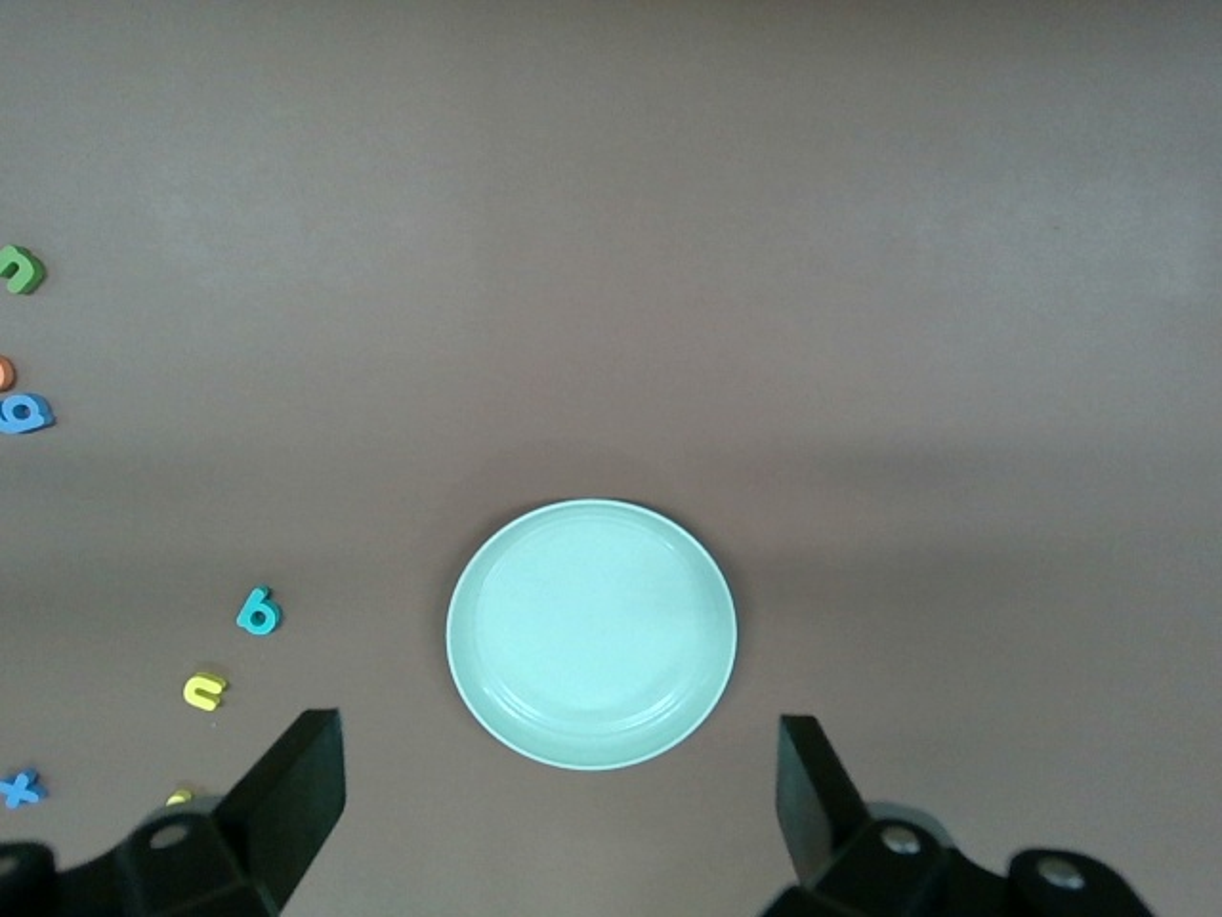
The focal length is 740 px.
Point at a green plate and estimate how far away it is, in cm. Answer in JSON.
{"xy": [594, 635], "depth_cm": 52.4}
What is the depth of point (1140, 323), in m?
0.495
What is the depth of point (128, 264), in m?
0.472
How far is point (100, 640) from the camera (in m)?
0.521
